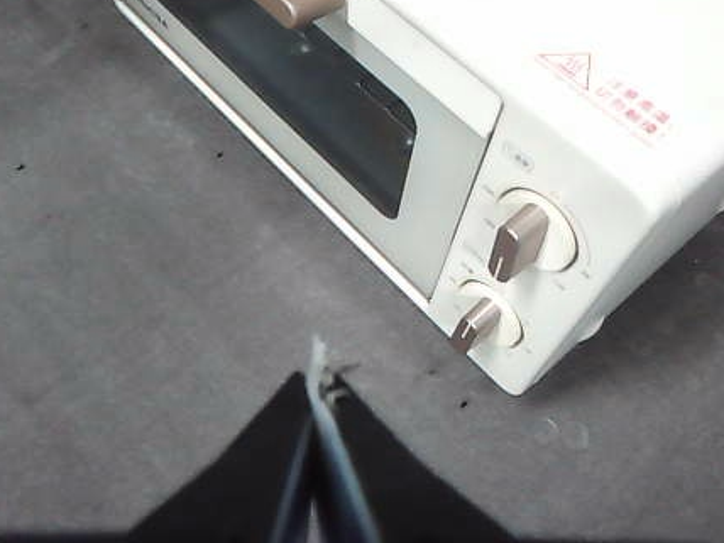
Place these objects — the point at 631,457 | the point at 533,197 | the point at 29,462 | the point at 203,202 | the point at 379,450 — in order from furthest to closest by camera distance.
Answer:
the point at 203,202 → the point at 631,457 → the point at 29,462 → the point at 533,197 → the point at 379,450

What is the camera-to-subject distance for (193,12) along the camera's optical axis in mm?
434

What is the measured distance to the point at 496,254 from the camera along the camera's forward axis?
290mm

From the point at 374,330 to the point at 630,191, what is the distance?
0.699 ft

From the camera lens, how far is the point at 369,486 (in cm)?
9.1

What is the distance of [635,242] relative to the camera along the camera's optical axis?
26.0cm

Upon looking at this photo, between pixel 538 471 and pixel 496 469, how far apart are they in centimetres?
2.2

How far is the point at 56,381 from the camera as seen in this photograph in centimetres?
40.3

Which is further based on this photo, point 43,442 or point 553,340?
point 43,442

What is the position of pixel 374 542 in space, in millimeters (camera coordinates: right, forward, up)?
(1, 80, -28)

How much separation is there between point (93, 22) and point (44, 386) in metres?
0.27

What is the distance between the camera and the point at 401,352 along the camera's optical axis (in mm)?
433

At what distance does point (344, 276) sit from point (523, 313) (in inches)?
5.60

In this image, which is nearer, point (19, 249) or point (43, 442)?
point (43, 442)

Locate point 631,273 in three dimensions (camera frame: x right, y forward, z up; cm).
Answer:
(10.5, 30.6, 0.0)

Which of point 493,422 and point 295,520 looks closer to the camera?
point 295,520

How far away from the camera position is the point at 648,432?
1.391 feet

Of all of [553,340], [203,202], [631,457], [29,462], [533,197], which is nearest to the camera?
[533,197]

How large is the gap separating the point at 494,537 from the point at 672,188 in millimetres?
194

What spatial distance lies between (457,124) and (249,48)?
159 mm

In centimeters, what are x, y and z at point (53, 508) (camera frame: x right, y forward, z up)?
(-15.2, 37.3, -11.7)

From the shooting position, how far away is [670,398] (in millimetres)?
435

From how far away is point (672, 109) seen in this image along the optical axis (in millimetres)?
261
